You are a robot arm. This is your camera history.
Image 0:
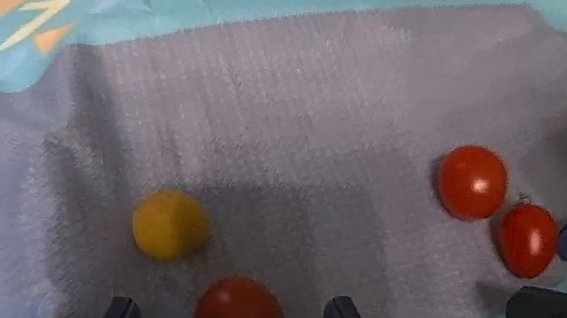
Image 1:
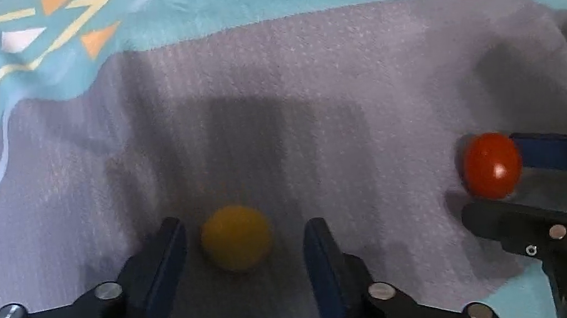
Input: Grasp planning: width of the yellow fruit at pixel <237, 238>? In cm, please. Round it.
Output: About 3 cm.
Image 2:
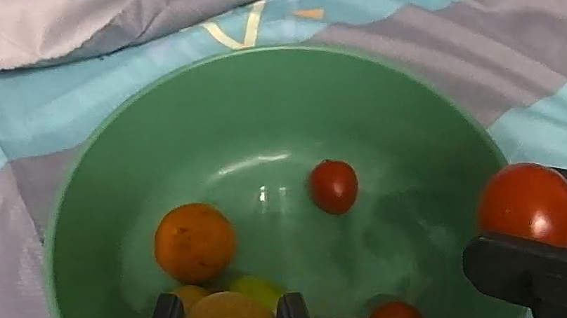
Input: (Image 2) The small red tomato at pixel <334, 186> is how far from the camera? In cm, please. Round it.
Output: 24 cm from the camera.
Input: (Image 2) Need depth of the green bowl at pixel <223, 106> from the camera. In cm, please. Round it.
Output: It's about 24 cm away.
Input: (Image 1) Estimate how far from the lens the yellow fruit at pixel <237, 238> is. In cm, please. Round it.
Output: Roughly 12 cm from the viewpoint.
